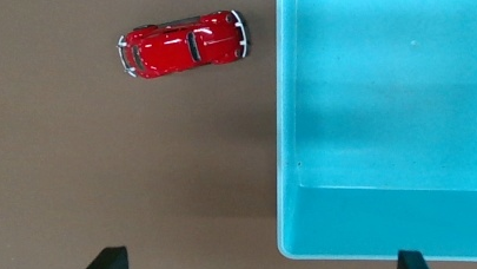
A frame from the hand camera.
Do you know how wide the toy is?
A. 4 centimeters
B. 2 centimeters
A
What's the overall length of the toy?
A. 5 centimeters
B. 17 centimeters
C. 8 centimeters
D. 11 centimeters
D
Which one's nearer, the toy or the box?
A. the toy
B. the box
B
